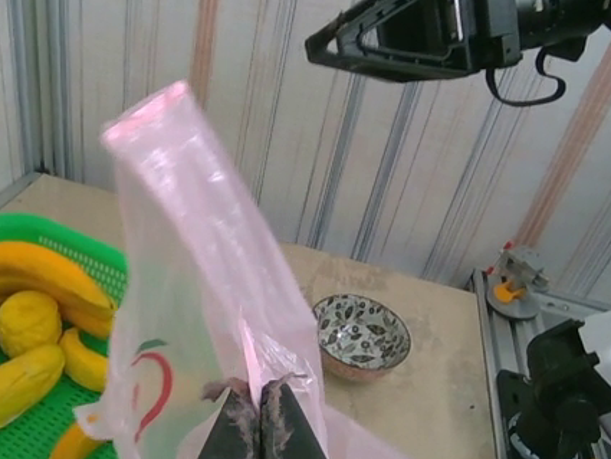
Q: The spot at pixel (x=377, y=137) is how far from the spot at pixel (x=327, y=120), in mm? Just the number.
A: 76
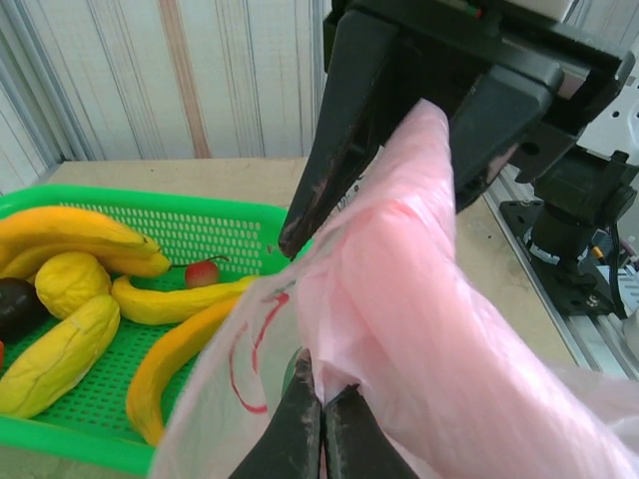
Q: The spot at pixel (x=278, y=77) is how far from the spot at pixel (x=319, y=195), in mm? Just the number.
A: 593
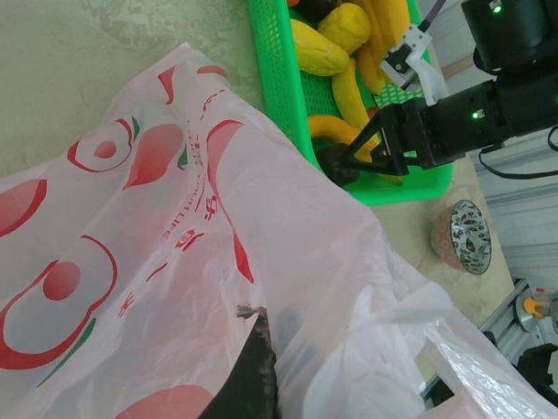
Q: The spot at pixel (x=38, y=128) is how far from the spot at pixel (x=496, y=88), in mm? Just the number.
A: 387
